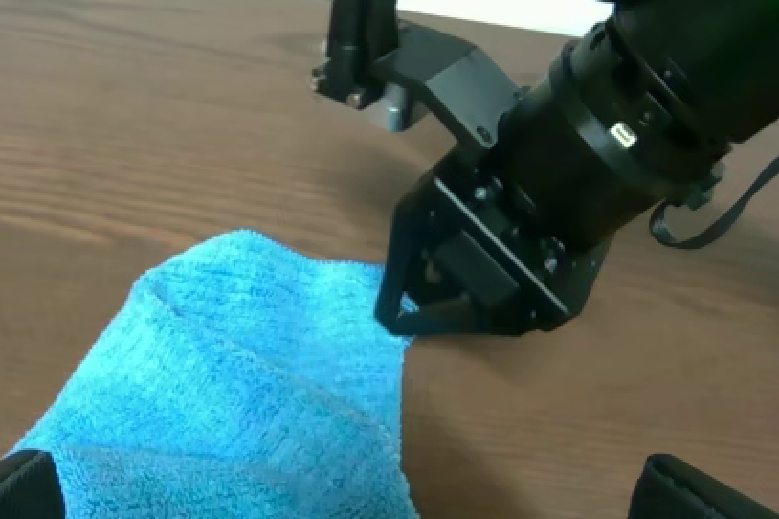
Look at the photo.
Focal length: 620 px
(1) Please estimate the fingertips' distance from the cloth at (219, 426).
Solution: Around 144 mm, I'd say.
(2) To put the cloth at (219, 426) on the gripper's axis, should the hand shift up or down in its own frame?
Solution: You'd move down.
